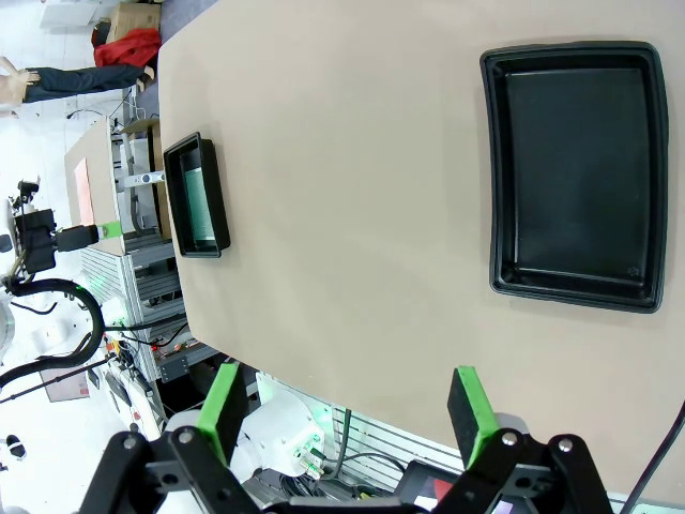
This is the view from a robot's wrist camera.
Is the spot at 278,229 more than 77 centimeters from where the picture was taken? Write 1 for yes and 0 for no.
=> 0
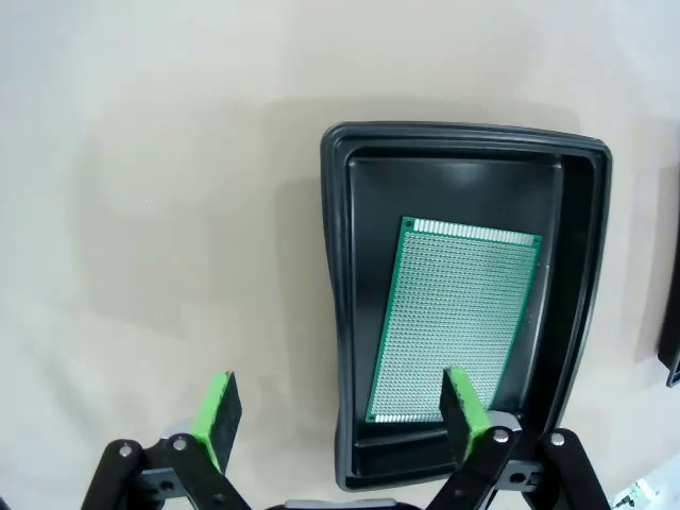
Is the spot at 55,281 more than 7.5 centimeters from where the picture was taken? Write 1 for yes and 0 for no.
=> 1
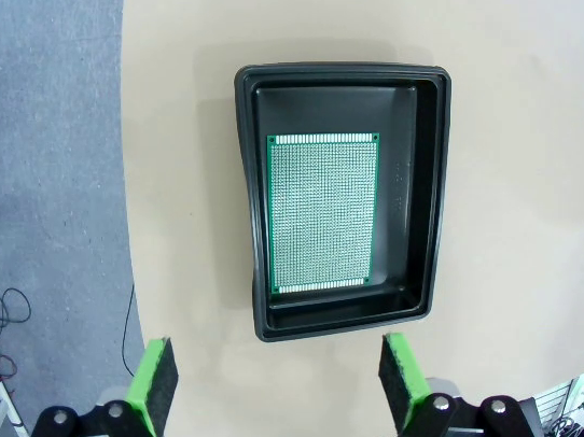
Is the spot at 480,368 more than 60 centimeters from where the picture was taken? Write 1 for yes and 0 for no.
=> 0
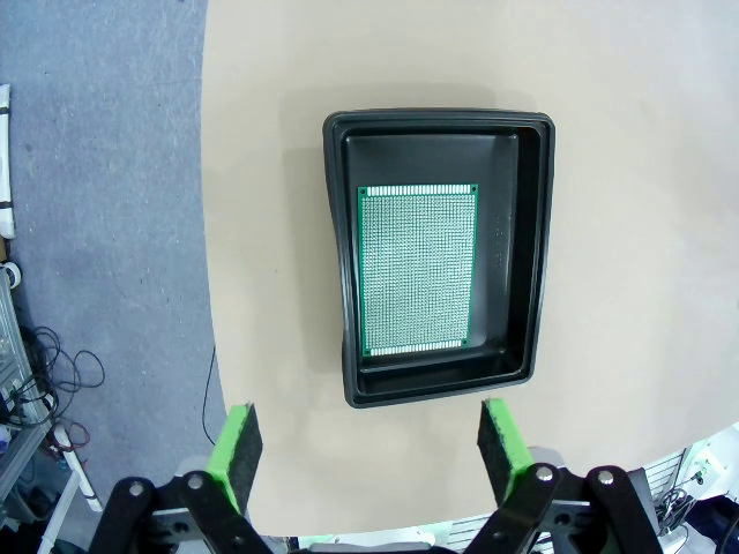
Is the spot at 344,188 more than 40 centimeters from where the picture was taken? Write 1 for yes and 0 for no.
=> 0
